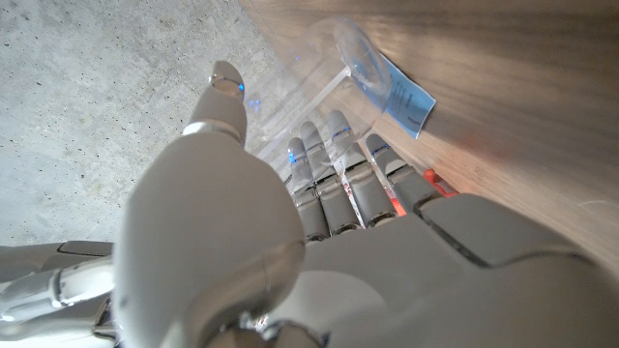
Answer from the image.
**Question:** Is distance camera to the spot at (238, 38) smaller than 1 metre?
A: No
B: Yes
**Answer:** B

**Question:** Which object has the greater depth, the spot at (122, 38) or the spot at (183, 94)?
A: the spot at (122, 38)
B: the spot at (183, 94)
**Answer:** B

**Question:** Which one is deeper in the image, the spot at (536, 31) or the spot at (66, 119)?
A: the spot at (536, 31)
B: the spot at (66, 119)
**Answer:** B

